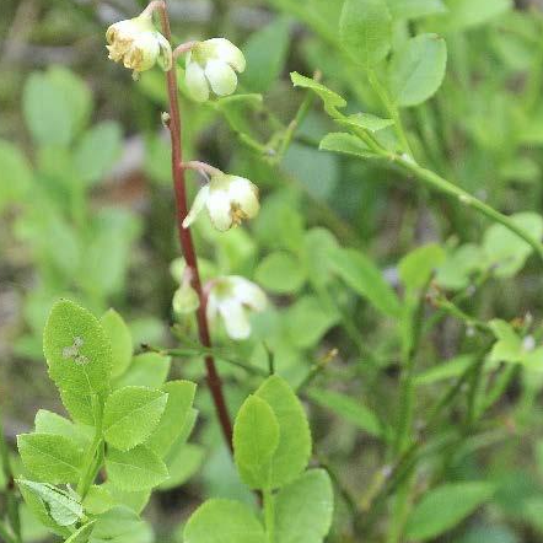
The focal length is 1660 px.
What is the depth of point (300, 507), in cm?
39.5
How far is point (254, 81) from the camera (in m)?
0.490
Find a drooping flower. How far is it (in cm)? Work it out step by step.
Position in the image: (225, 200)
Edge pixels: (184, 218), (258, 192)
Apparent size = sqrt((258 - 184)^2 + (218 - 192)^2) = 78 px
True size ≈ 1.8 cm
Depth = focal length * true size / apparent size = 1660 * 1.8 / 78 = 38.3 cm
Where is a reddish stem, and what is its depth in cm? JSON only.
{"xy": [188, 240], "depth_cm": 39.5}
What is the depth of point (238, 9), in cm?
67.8
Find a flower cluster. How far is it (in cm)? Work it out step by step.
Position in the image: (219, 184)
Edge pixels: (155, 3), (243, 337)
Apparent size = sqrt((243 - 155)^2 + (337 - 3)^2) = 345 px
True size ≈ 7.8 cm
Depth = focal length * true size / apparent size = 1660 * 7.8 / 345 = 37.5 cm
